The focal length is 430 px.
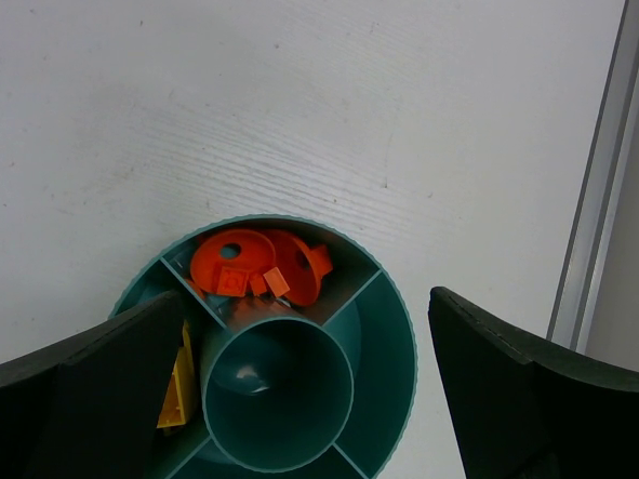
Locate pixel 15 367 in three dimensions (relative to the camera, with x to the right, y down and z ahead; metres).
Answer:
(-0.060, 0.025, 0.083)

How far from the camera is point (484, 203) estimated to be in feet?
1.113

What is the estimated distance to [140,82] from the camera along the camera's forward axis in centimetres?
26.7

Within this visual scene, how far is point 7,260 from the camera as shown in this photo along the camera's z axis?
24.5 centimetres

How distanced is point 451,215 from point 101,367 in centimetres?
28.4

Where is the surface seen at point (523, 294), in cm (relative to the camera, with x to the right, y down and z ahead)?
(16.8, 4.5, 34.9)

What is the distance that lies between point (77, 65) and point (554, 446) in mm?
298

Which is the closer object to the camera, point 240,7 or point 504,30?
point 240,7

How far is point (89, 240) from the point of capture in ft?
0.844

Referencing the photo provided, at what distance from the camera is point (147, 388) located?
0.385 ft

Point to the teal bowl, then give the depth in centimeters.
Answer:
(399, 337), 22.5 centimeters

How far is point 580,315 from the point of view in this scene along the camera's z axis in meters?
0.386

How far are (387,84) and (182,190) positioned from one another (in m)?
0.167

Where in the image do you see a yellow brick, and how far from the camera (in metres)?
(177,397), 0.189 metres

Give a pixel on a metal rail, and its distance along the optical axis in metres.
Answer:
(599, 197), 0.393 metres

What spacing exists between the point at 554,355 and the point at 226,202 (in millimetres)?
229

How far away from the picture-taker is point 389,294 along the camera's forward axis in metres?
0.219

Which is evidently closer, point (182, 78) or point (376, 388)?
point (376, 388)

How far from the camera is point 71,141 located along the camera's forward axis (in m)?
0.255

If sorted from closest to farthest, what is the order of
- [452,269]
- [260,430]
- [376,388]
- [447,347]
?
[447,347]
[260,430]
[376,388]
[452,269]
